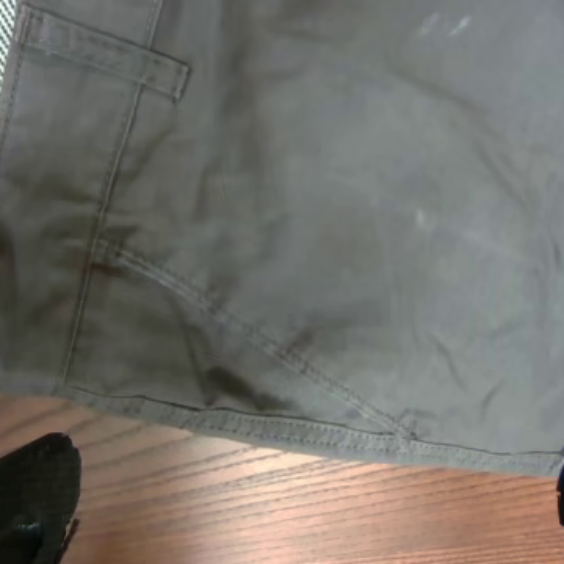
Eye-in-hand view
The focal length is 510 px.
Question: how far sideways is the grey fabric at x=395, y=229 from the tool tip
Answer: 3.0 centimetres to the right.

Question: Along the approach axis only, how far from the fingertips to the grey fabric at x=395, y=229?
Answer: Around 12.7 centimetres.

